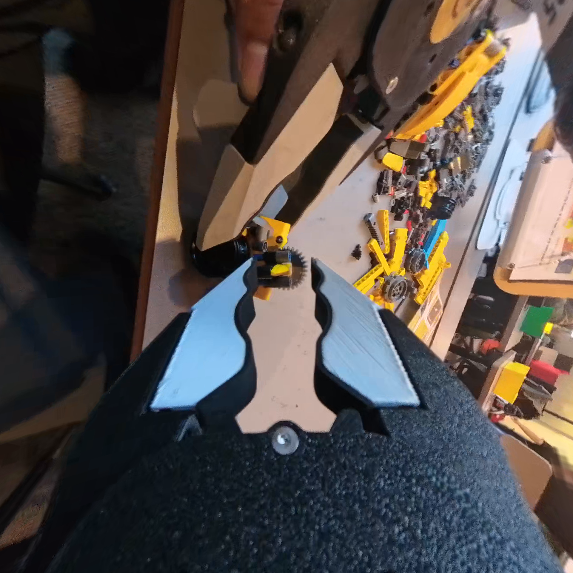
Pixel [56, 378] is how far from the camera? Answer in mm. A rough figure will do.
220 mm
whats closer to the camera pixel [372, 106] or the board @ [539, 217]
pixel [372, 106]
Who's closer to the camera, pixel [226, 404] or pixel [360, 240]?
pixel [226, 404]
I'd like the distance from the camera to pixel [567, 143]. Answer in mm. A rough figure will do.
82 mm
